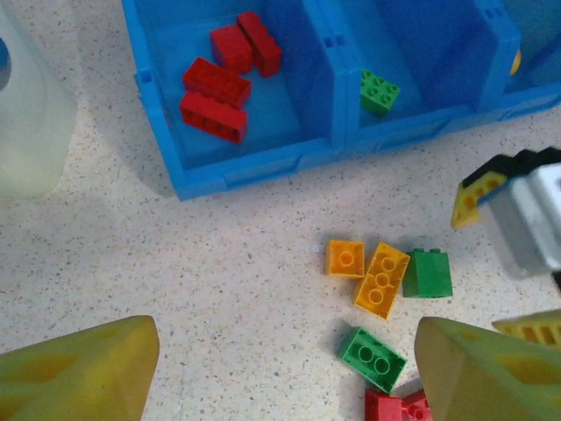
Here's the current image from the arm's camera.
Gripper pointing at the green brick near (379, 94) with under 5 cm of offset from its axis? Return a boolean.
False
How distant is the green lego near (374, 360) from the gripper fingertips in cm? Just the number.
22.4
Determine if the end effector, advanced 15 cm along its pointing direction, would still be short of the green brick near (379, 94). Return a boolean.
True
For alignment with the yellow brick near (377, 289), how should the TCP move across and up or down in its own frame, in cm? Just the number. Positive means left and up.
(-8.1, -12.6)
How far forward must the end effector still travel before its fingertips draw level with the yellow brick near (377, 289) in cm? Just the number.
17.0
